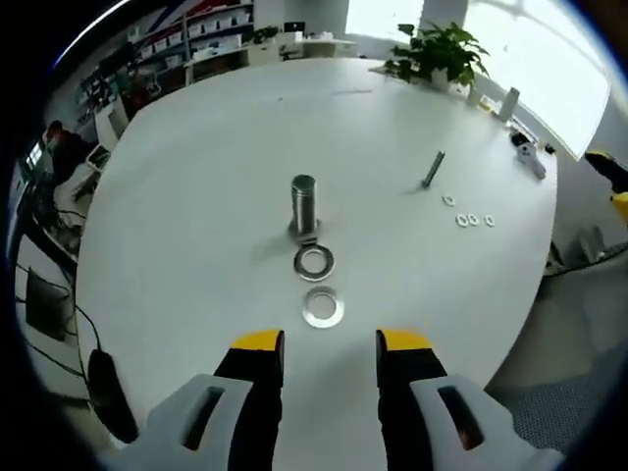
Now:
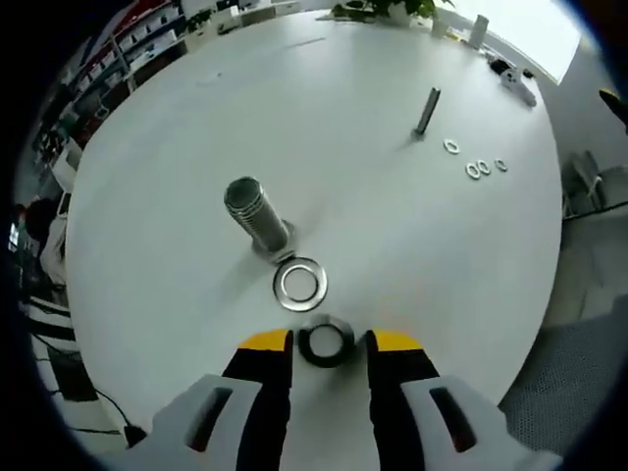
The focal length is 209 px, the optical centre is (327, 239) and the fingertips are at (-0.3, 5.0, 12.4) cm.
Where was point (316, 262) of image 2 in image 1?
[330, 251]
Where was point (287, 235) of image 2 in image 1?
[315, 226]
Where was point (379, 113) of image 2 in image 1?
[398, 164]
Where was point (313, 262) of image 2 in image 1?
[328, 252]
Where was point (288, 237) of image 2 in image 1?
[315, 228]
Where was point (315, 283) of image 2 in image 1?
[326, 265]
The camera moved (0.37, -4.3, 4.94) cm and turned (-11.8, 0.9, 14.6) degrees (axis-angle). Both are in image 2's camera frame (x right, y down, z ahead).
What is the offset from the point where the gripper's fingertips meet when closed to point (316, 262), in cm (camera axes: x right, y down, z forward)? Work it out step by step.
Same point in image 1: (330, 251)
Lens distortion: small
With the camera's turn undone = (330, 251) rotated by (11.8, -0.9, -14.6) degrees = (324, 207)
Shift in y = 207 - 262 = -55 px
Pixels from centre = 207 - 239 = -32 px
Depth = (focal length · move down - pixels from centre · move ahead) / shift = (209 · (-4.3) - (-32) · 4.94) / (-55) = (-898.7 - (-158.08)) / (-55) = -740.62 / (-55) = 13.5 cm
Right of the camera = (x - centre x) · depth / focal length = (316 - 327) · 13.5 / 209 = -0.7 cm
Down from the camera = (y - centre y) · depth / focal length = (262 - 239) · 13.5 / 209 = 1.5 cm
Offset = (right, down, depth) - fingertips = (-0.7, 1.5, 13.5) - (-0.3, 5.0, 12.4) = (-0.4, -3.5, 1.1) cm
Would the fingertips close on that exact spot? no
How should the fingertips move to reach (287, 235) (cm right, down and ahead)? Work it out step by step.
Same point in image 1: (315, 226)
Lens distortion: small
With the camera's turn undone = (315, 226) rotated by (11.8, -0.9, -14.6) degrees = (303, 186)
Shift in y = 186 - 235 = -49 px
Pixels from centre = 186 - 239 = -53 px
Depth = (focal length · move down - pixels from centre · move ahead) / shift = (209 · (-4.3) - (-53) · 4.94) / (-49) = (-898.7 - (-261.82)) / (-49) = -636.88 / (-49) = 13.0 cm
Right of the camera = (x - centre x) · depth / focal length = (287 - 327) · 13.0 / 209 = -2.5 cm
Down from the camera = (y - centre y) · depth / focal length = (235 - 239) · 13.0 / 209 = -0.2 cm
Offset = (right, down, depth) - fingertips = (-2.5, -0.2, 13.0) - (-0.3, 5.0, 12.4) = (-2.2, -5.2, 0.6) cm
Would the fingertips close on that exact spot? no
